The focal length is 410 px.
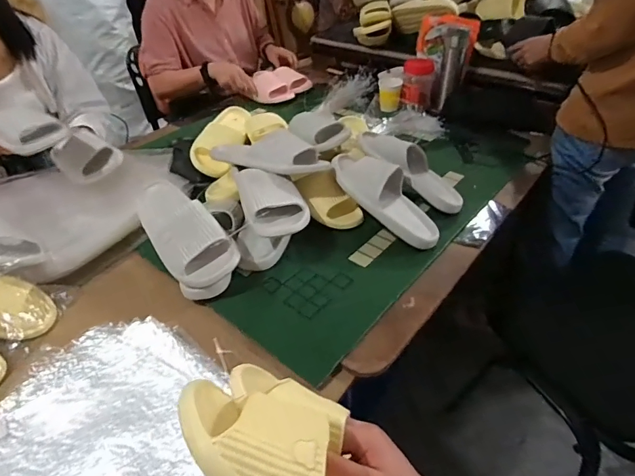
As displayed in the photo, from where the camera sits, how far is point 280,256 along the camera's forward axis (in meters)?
0.78

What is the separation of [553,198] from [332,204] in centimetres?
68.8

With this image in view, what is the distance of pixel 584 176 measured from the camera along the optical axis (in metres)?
1.06

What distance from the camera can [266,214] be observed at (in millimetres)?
727

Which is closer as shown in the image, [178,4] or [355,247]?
[355,247]

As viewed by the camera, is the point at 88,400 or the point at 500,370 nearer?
the point at 88,400

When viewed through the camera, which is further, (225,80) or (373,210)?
(225,80)

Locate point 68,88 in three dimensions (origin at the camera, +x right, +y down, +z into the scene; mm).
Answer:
(-728, -436, 1213)

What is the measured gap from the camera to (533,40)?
1132 millimetres

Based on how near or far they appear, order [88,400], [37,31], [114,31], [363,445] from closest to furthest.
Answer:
[363,445], [88,400], [37,31], [114,31]

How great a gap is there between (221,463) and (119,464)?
0.930ft

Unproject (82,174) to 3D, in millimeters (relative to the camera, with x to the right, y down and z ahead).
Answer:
(-516, -141, 913)

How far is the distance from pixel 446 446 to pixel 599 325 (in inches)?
23.12

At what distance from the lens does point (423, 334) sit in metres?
1.29

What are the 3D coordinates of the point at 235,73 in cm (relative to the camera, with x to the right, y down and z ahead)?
(-27.5, -55.3, 139.5)

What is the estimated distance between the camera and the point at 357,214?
0.86 m

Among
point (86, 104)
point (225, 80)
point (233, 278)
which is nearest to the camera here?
point (233, 278)

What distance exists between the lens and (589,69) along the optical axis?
0.93m

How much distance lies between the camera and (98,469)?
49.3 cm

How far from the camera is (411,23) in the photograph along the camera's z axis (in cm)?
142.0

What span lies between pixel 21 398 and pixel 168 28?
1341 mm

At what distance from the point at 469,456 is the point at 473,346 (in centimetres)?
30.8

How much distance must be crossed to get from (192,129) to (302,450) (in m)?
1.12
